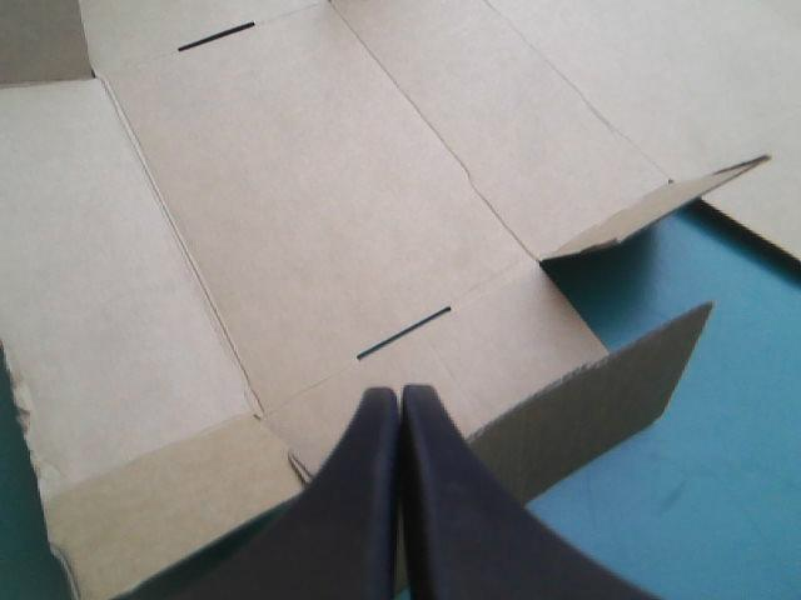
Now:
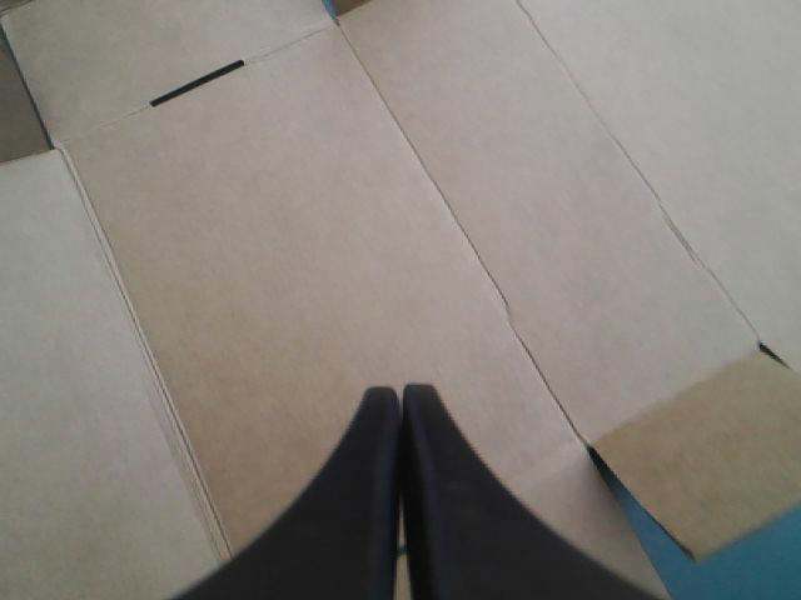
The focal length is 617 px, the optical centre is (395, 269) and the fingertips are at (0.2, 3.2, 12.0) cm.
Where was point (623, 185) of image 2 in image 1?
[554, 89]
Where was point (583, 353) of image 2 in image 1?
[531, 198]
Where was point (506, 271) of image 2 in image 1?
[466, 150]
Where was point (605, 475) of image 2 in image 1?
[555, 280]
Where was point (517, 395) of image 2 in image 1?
[479, 231]
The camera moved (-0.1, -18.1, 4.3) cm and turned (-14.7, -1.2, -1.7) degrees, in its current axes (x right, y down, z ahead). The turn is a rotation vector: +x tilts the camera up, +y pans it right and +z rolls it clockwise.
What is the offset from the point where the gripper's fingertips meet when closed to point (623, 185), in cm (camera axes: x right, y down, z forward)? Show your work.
In image 1: (554, 89)
Lens distortion: small
Corrected for the turn = (554, 89) rotated by (14.7, 1.2, 1.7) degrees = (596, -97)
Shift in y = -97 - 185 = -282 px
Pixels from centre = -97 - 269 = -366 px
Depth = (focal length * move down - pixels from centre * move ahead) / shift = (617 * (-18.1) - (-366) * 4.3) / (-282) = (-11167.7 - (-1573.8)) / (-282) = -9593.9 / (-282) = 34.0 cm
Right of the camera = (x - centre x) * depth / focal length = (623 - 395) * 34.0 / 617 = 12.6 cm
Down from the camera = (y - centre y) * depth / focal length = (185 - 269) * 34.0 / 617 = -4.6 cm
From the fingertips = (right, down, depth) - fingertips = (12.6, -4.6, 34.0) - (0.2, 3.2, 12.0) = (12.4, -7.8, 22.0) cm
Is that point where the fingertips would close? no
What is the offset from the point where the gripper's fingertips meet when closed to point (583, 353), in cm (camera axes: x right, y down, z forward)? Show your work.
In image 1: (531, 198)
Lens distortion: small
Corrected for the turn = (531, 198) rotated by (14.7, 1.2, 1.7) degrees = (559, 33)
Shift in y = 33 - 353 = -320 px
Pixels from centre = 33 - 269 = -236 px
Depth = (focal length * move down - pixels from centre * move ahead) / shift = (617 * (-18.1) - (-236) * 4.3) / (-320) = (-11167.7 - (-1014.8)) / (-320) = -10152.9 / (-320) = 31.7 cm
Right of the camera = (x - centre x) * depth / focal length = (583 - 395) * 31.7 / 617 = 9.7 cm
Down from the camera = (y - centre y) * depth / focal length = (353 - 269) * 31.7 / 617 = 4.3 cm
From the fingertips = (right, down, depth) - fingertips = (9.7, 4.3, 31.7) - (0.2, 3.2, 12.0) = (9.5, 1.1, 19.7) cm
Is that point where the fingertips would close? no
